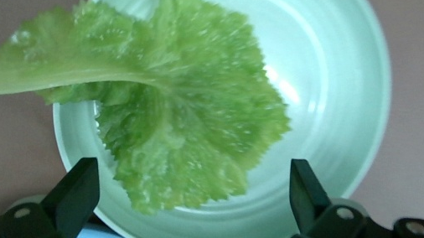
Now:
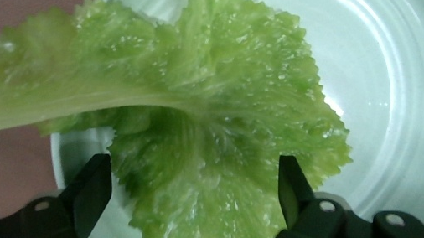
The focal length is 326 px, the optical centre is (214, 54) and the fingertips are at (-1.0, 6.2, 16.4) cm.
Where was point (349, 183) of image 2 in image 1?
[292, 148]
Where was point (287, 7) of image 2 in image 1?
[239, 7]
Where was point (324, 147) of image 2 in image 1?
[269, 118]
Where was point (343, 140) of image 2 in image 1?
[283, 112]
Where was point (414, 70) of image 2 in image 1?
[339, 59]
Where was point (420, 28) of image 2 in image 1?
[341, 26]
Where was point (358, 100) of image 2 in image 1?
[297, 82]
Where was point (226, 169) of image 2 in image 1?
[190, 135]
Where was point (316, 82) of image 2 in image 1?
[261, 67]
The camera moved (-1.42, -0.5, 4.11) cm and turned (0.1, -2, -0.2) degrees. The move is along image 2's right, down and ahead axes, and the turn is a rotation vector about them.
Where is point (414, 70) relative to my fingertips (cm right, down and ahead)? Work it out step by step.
Same point in image 1: (339, 59)
Lens distortion: small
Corrected for the turn = (339, 59) rotated by (-0.1, 2, 0.2) degrees = (352, 60)
Disparity in x = 352 − 414 = -62 px
Pixels from centre = 352 − 214 = 138 px
Depth = (focal length × move right − pixels from centre × move ahead) ÷ disparity = (326 × (-1.42) − 138 × 4.11) ÷ (-62) = (-462.92 − 567.18) ÷ (-62) = -1030.1 ÷ (-62) = 16.6 cm
Right of the camera = (x − centre x) × depth ÷ focal length = (414 − 214) × 16.6 ÷ 326 = 10.2 cm
Down from the camera = (y − centre y) × depth ÷ focal length = (70 − 54) × 16.6 ÷ 326 = 0.8 cm
Offset = (right, down, depth) − fingertips = (10.2, 0.8, 16.6) − (-1.0, 6.2, 16.4) = (11.2, -5.4, 0.2) cm
Between the fingers? no
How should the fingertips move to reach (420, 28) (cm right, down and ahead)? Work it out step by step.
Same point in image 1: (341, 26)
Lens distortion: small
Corrected for the turn = (341, 26) rotated by (-0.1, 2, 0.2) degrees = (354, 27)
Disparity in x = 354 − 420 = -66 px
Pixels from centre = 354 − 214 = 140 px
Depth = (focal length × move right − pixels from centre × move ahead) ÷ disparity = (326 × (-1.42) − 140 × 4.11) ÷ (-66) = (-462.92 − 575.4) ÷ (-66) = -1038.32 ÷ (-66) = 15.7 cm
Right of the camera = (x − centre x) × depth ÷ focal length = (420 − 214) × 15.7 ÷ 326 = 9.9 cm
Down from the camera = (y − centre y) × depth ÷ focal length = (28 − 54) × 15.7 ÷ 326 = -1.3 cm
Offset = (right, down, depth) − fingertips = (9.9, -1.3, 15.7) − (-1.0, 6.2, 16.4) = (10.9, -7.5, -0.7) cm
Between the fingers? no
